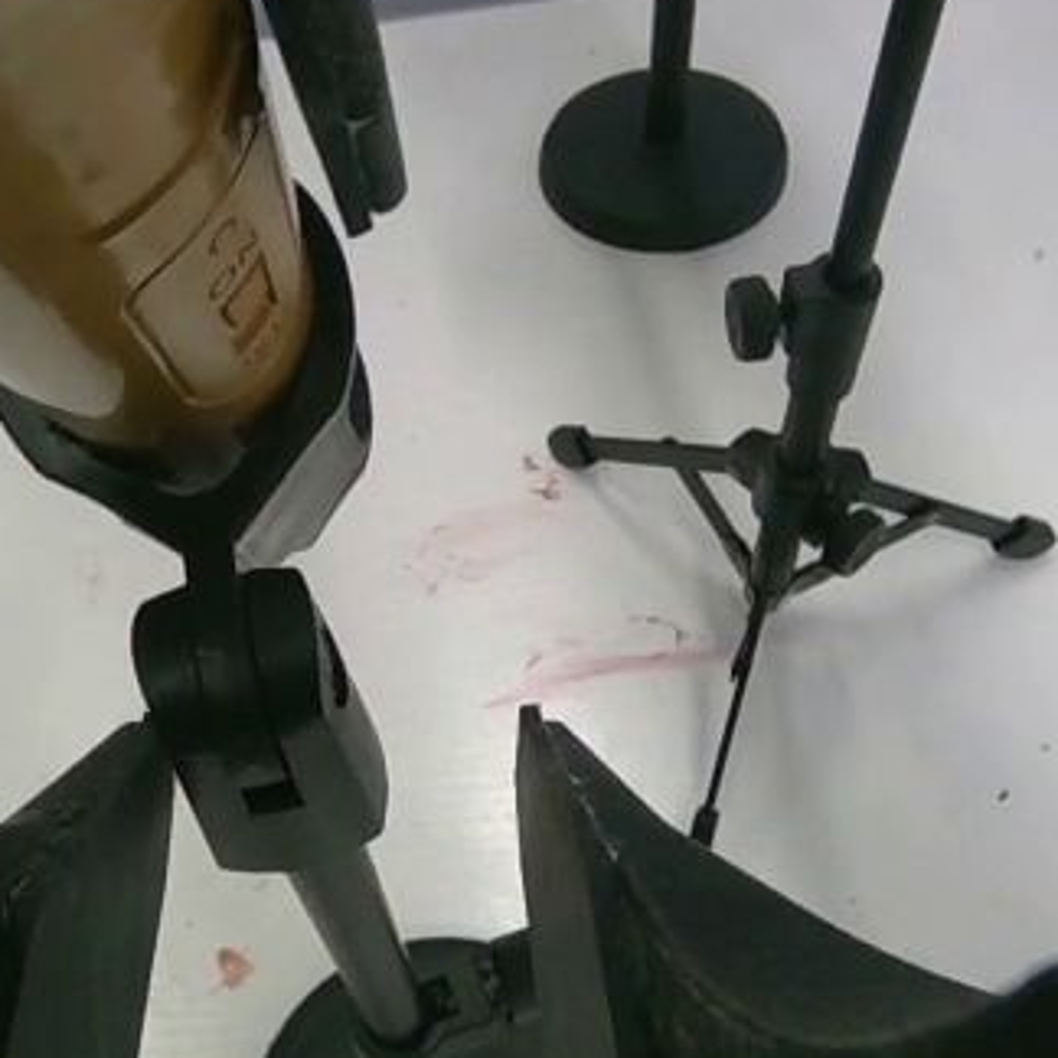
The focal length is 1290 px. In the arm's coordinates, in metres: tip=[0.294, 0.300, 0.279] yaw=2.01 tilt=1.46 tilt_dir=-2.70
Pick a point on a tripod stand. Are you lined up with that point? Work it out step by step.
Tripod stand: pixel (811, 448)
Going straight down, the gripper lands at: (342, 754)
Error right in the picture ≈ 0.117 m
Error up in the picture ≈ 0.171 m
Picture right, in the arm's axes = (cos(yaw), sin(yaw)) = (cos(2.01), sin(2.01)) = (-0.425, 0.905)
Picture up, in the arm's axes = (-sin(yaw), cos(yaw)) = (-0.905, -0.425)
Move = error right × picture right + error up × picture up = 0.117 × (-0.425, 0.905) + 0.171 × (-0.905, -0.425) = (-0.204, 0.033) m
Goal = tip + move = (0.294, 0.300) + (-0.204, 0.033) = (0.090, 0.333) m
Distance to move = √((-0.204)² + 0.033²) = 0.207 m
Lined up (within 0.02 m)? 0.207 ≥ 0.02, so no
